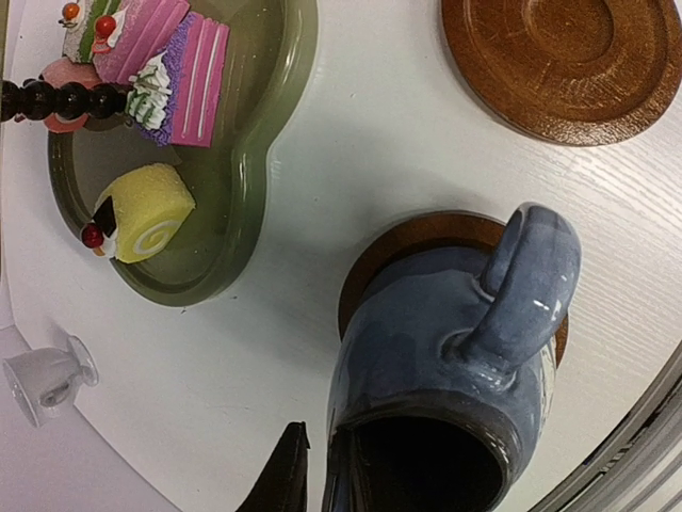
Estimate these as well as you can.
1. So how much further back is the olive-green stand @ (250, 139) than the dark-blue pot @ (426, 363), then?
About 8.3 cm.
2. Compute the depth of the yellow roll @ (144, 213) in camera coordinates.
About 17.9 cm.
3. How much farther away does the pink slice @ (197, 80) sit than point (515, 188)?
About 2.7 cm.
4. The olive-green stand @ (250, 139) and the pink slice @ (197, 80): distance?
About 4.6 cm.
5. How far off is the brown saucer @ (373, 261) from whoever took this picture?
About 16.7 cm.
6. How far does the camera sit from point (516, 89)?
About 12.3 cm.
